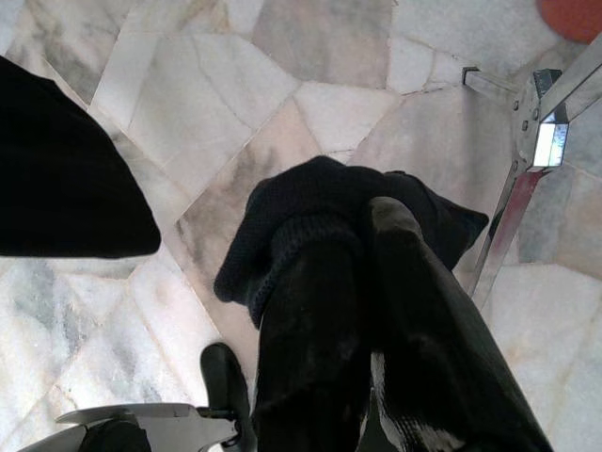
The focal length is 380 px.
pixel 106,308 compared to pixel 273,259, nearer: pixel 273,259
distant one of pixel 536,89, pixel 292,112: pixel 292,112
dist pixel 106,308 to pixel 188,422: 14.2 inches
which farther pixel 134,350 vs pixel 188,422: pixel 134,350
